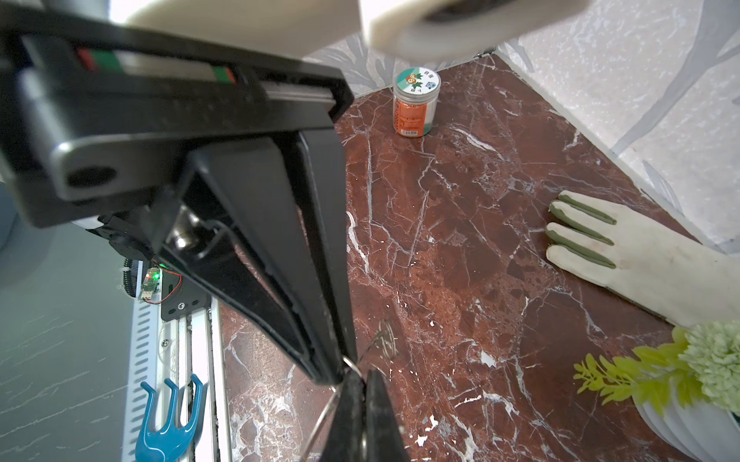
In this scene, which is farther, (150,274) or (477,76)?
(477,76)

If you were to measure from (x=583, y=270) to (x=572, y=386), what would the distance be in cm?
14.7

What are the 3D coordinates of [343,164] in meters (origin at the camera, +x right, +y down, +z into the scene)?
(-0.006, -0.023, 0.093)

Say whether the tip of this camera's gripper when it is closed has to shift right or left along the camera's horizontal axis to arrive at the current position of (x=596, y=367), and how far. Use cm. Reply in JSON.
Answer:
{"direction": "right", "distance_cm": 23.0}

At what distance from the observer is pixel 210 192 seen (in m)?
0.068

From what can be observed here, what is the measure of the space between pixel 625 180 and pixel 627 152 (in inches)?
2.81

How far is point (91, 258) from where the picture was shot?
45.5cm

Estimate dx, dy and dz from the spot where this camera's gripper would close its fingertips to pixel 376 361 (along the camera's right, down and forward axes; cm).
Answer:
(2.3, 11.1, 25.4)

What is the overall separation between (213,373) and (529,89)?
0.773m

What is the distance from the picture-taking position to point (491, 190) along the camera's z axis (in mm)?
456

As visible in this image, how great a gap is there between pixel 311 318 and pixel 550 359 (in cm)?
38.2

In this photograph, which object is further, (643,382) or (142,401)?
(142,401)

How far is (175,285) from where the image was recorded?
1.340 ft

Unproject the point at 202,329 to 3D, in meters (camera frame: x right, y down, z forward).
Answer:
(-0.233, 0.133, 0.385)

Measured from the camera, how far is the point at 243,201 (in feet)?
0.215

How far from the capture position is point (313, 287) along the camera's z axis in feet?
0.268

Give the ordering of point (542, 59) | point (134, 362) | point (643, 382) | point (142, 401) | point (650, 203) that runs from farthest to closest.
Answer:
point (542, 59) > point (650, 203) > point (134, 362) > point (142, 401) > point (643, 382)

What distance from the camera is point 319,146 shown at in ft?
0.278

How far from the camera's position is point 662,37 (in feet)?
1.281

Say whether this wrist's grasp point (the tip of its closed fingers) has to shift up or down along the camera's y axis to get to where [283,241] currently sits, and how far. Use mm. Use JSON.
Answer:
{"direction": "up", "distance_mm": 48}

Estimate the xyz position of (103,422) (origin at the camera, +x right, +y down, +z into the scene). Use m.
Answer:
(-0.334, 0.231, 0.338)

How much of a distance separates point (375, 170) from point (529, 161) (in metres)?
0.285

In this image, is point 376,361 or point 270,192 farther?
point 376,361

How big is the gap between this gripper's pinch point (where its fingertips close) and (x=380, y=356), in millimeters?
279

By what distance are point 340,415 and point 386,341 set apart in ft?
1.005

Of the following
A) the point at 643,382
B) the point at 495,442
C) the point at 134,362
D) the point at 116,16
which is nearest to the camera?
the point at 116,16

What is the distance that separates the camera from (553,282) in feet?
1.236
